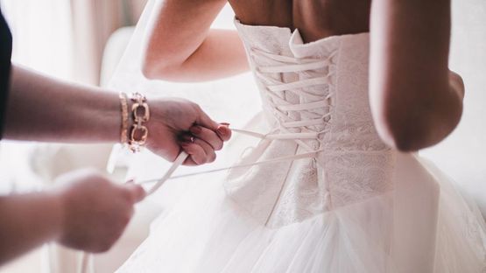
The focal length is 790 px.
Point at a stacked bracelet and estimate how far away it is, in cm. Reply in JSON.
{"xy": [137, 122], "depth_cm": 85.2}
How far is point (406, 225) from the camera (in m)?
0.816
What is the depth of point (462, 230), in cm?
91.7
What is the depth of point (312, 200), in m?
0.836
